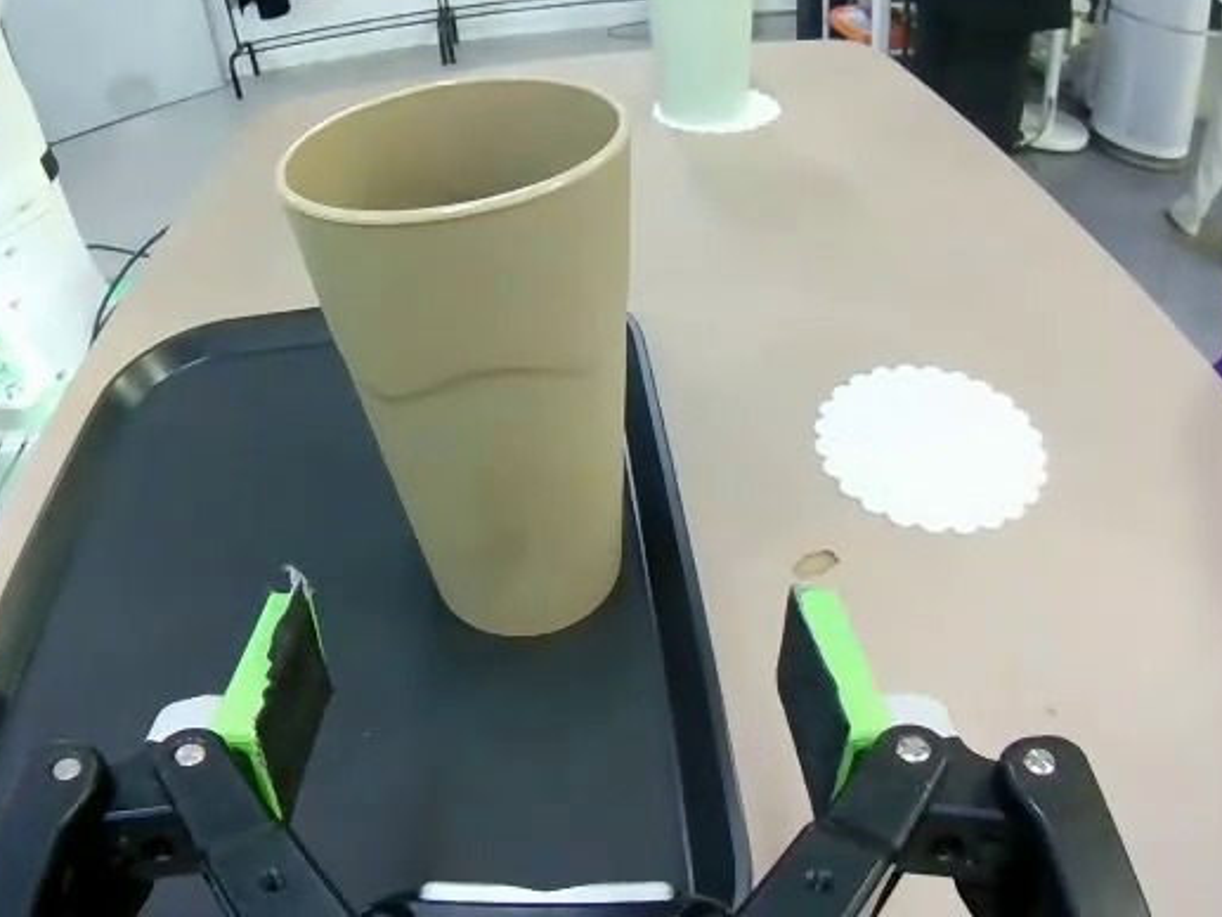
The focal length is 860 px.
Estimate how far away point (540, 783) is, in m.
0.225
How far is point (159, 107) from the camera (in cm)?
375.5
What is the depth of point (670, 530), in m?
0.283
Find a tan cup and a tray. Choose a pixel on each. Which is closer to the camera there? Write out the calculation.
Tan cup: at (462, 209), depth ≈ 16.5 cm
Tray: at (556, 762), depth ≈ 23.0 cm
Depths: 16.5 < 23.0
Closer: tan cup
